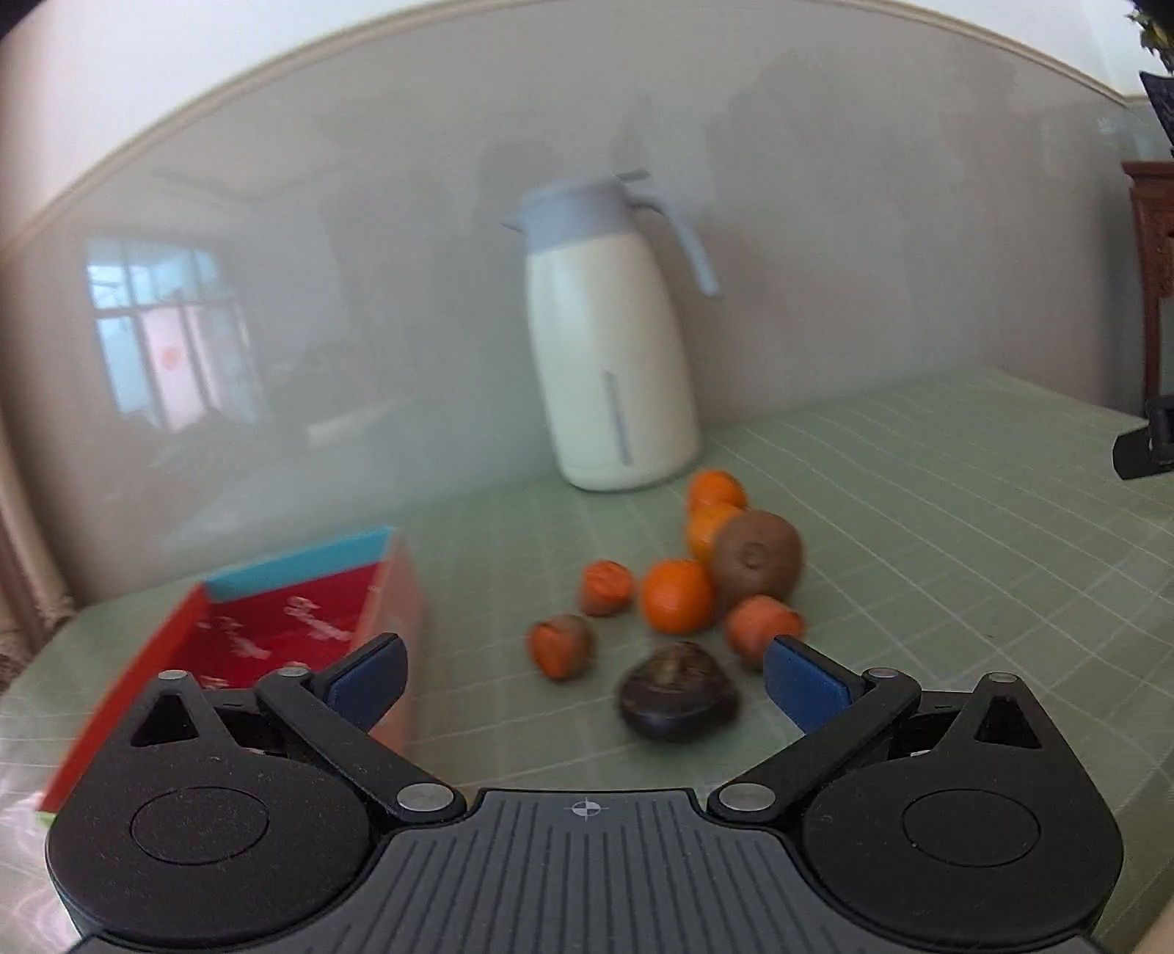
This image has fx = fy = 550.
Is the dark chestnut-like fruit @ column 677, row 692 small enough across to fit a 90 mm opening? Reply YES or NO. YES
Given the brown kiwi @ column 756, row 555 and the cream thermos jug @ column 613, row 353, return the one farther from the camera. the cream thermos jug
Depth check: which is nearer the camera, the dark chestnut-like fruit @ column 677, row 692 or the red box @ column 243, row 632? the dark chestnut-like fruit
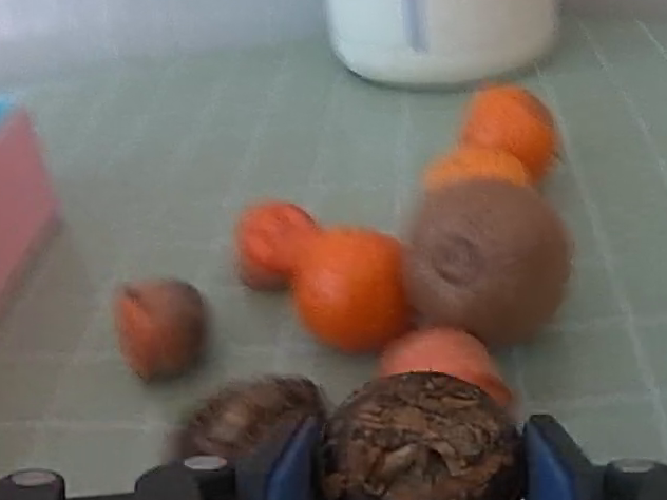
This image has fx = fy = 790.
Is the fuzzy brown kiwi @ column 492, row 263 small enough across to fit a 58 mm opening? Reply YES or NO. YES
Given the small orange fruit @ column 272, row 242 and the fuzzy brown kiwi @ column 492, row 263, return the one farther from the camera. the small orange fruit
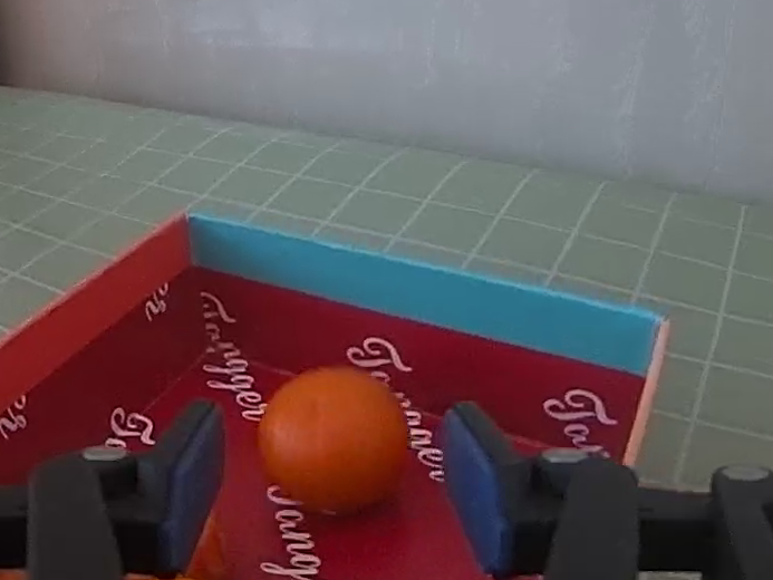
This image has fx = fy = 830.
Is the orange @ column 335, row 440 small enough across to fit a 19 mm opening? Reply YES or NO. NO
